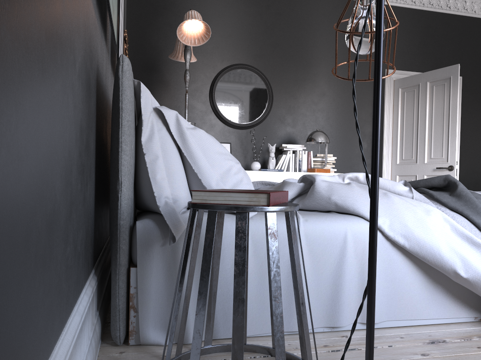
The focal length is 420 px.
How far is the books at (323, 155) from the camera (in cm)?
593.4
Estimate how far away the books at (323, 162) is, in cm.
595.0
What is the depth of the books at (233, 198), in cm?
152.9
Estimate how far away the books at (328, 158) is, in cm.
595.6
